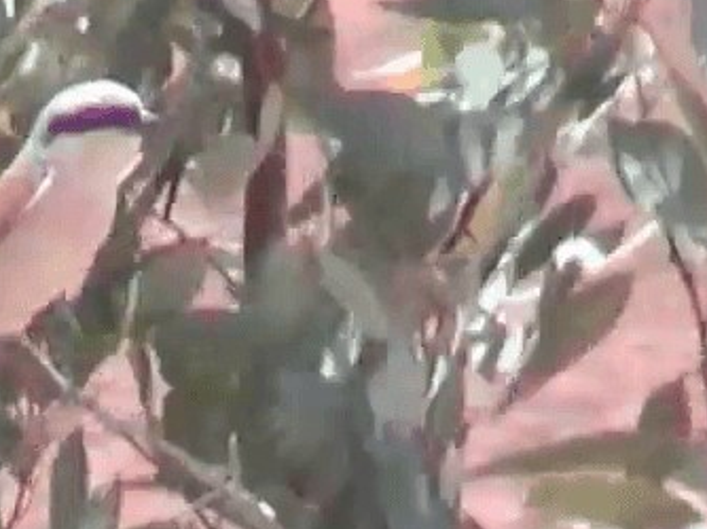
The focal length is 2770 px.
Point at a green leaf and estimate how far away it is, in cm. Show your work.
Pixel: (585, 455)
Endpoints: (470, 470), (680, 445)
Apparent size = √((680 - 470)² + (470 - 445)²) = 211 px
Physical size ≈ 7.3 cm
Distance = focal length · physical size / apparent size = 2770 · 7.3 / 211 = 95.8 cm
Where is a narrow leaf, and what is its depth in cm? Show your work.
Pixel: (610, 502)
Endpoints: (528, 491), (699, 517)
Apparent size = √((699 - 528)² + (517 - 491)²) = 173 px
Physical size ≈ 6.0 cm
Distance = focal length · physical size / apparent size = 2770 · 6.0 / 173 = 96.1 cm
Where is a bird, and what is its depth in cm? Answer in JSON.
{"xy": [13, 244], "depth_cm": 96.5}
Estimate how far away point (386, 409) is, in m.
0.85
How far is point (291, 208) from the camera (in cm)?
99.8
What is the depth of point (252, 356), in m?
0.88
